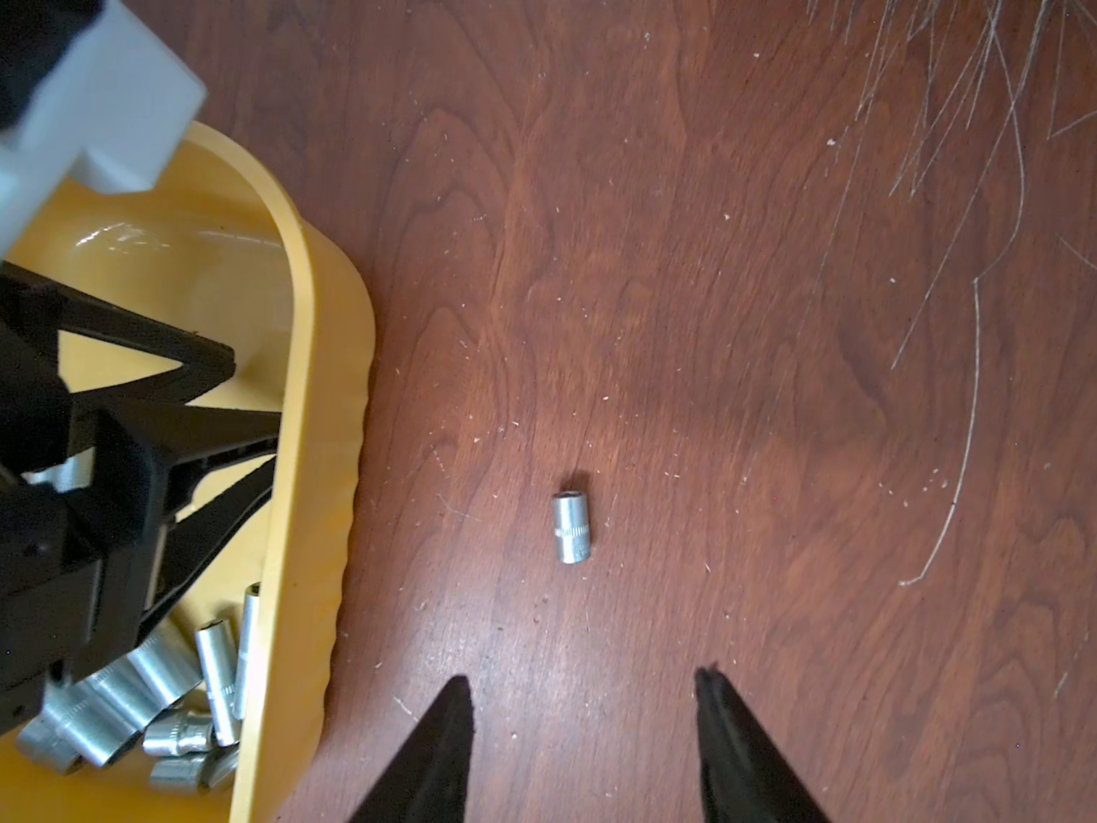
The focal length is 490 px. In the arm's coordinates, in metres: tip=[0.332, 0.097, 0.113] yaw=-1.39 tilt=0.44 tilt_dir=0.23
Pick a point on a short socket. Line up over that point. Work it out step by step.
Short socket: pixel (568, 502)
Going straight down, the gripper lands at: (602, 557)
Offset right in the image ≈ -0.013 m
Offset up in the image ≈ 0.022 m
Image right, in the arm's axes = (cos(yaw), sin(yaw)) = (cos(-1.39), sin(-1.39)) = (0.180, -0.984)
Image up, in the arm's axes = (-sin(yaw), cos(yaw)) = (0.984, 0.180)
Move = offset right · image right + offset up · image up = -0.013 · (0.180, -0.984) + 0.022 · (0.984, 0.180) = (0.019, 0.017) m
Target = tip + move = (0.332, 0.097) + (0.019, 0.017) = (0.351, 0.114) m
Distance to move = √(0.019² + 0.017²) = 0.025 m
Lined up before the move (within 0.02 m)? 0.025 ≥ 0.02, so no
